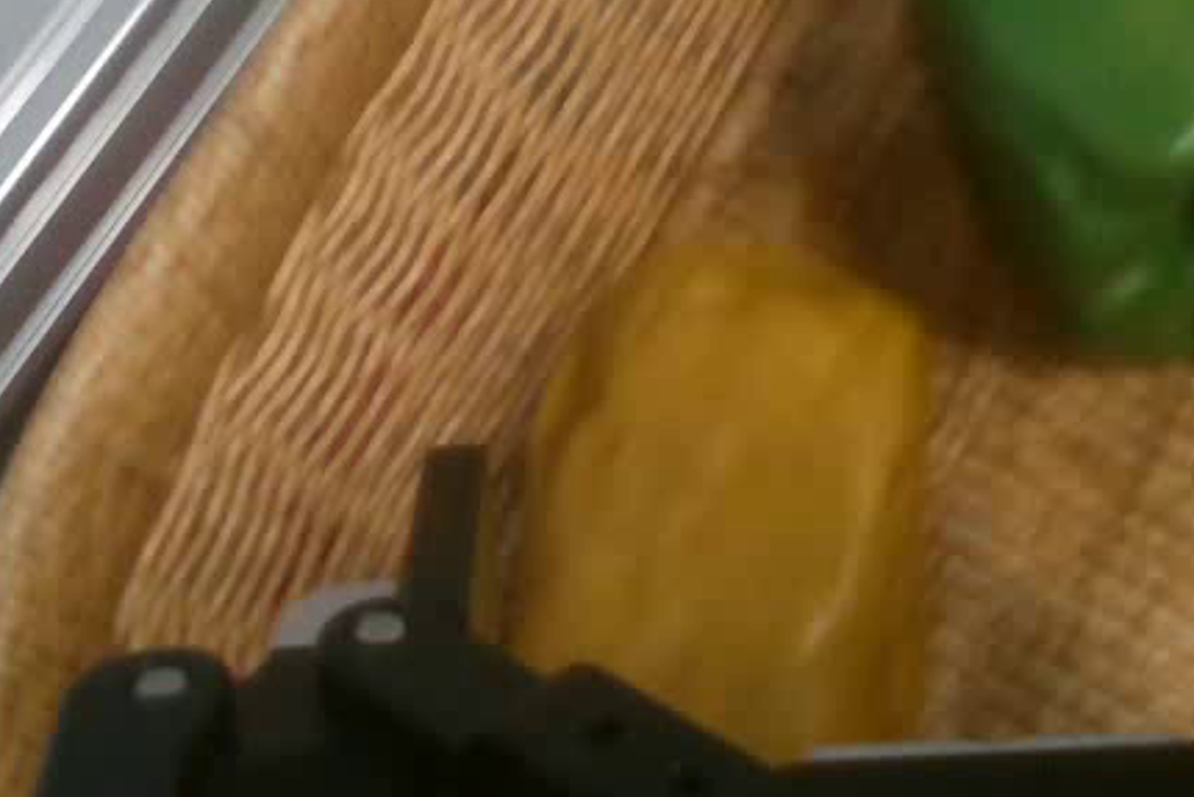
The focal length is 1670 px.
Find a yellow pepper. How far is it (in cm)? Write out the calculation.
Pixel: (728, 481)
Edges: (523, 475), (924, 517)
Size in the image = sqrt((924 - 523)**2 + (517 - 475)**2) = 403 px
Physical size ~ 5.6 cm
Depth = focal length * physical size / size in the image = 1670 * 5.6 / 403 = 23.2 cm
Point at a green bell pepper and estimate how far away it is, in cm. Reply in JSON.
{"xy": [1159, 59], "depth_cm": 22.0}
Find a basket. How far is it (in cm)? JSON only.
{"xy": [495, 87], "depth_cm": 27.1}
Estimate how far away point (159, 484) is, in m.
0.24
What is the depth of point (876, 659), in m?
0.22
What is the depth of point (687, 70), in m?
0.29
